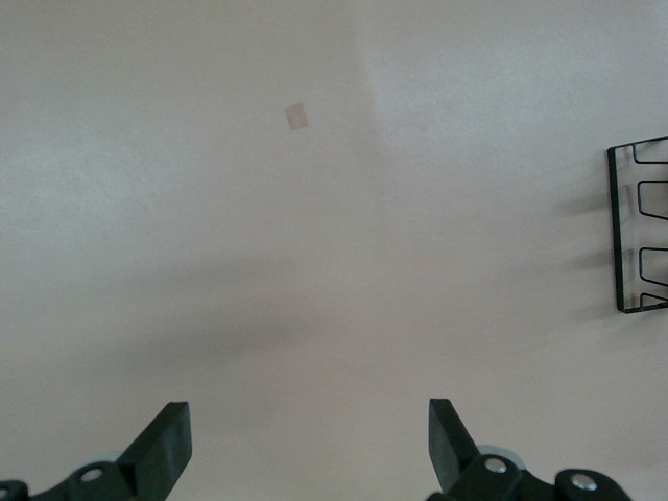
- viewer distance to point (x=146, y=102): 20.2 inches
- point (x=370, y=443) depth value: 23.6 inches
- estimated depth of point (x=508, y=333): 22.3 inches
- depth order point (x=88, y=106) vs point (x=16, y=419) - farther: point (x=16, y=419)
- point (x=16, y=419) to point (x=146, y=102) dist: 19.8 inches
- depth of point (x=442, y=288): 21.9 inches
